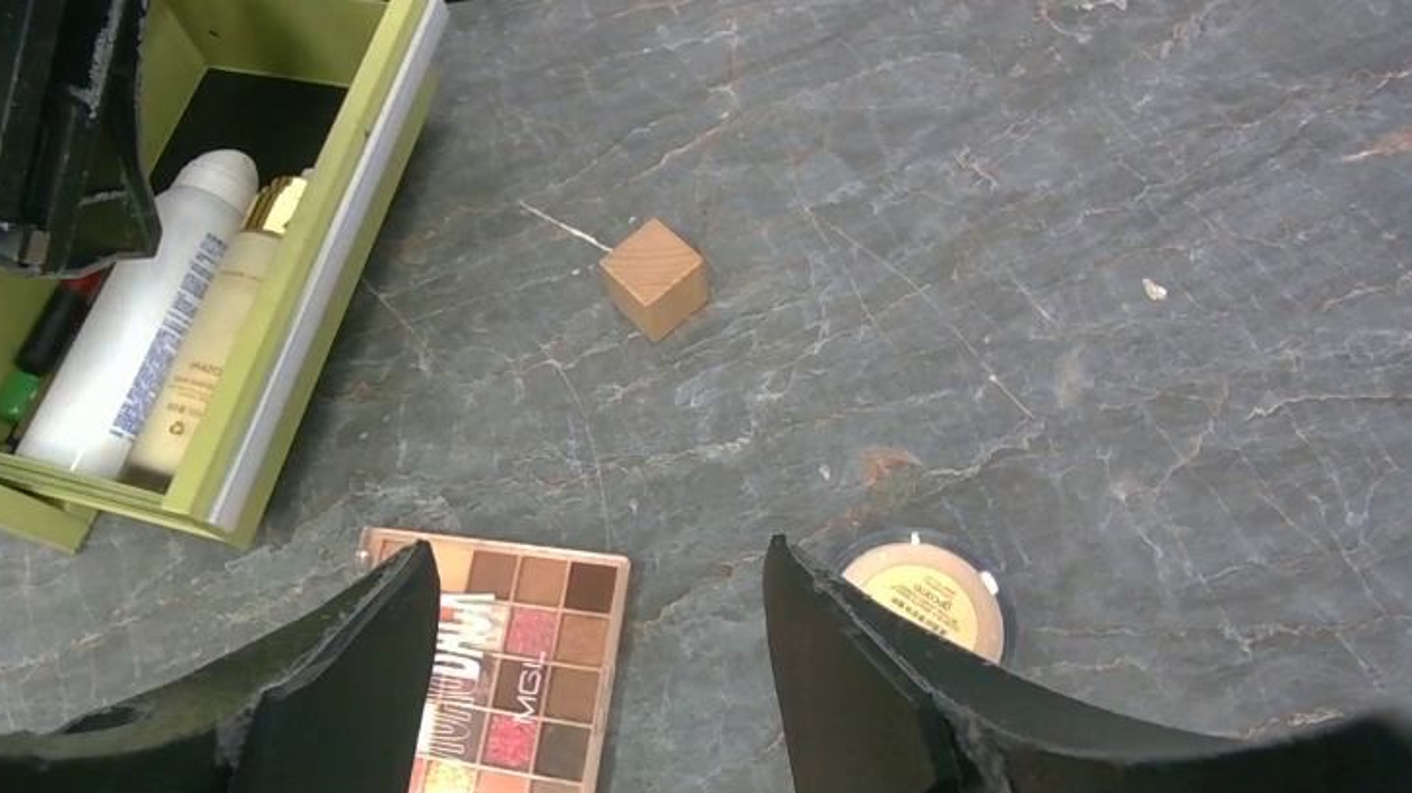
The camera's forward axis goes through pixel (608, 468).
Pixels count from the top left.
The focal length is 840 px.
Find the round peach compact in the camera frame (x forward, y right, z up) and report its coordinates in cm.
=> (26.6, 10.0, -3.9)
Compute the position of the square pink-brown eyeshadow palette relative to the camera in cm. Axis convention: x forward, y right, z up.
=> (29.7, -3.2, -7.5)
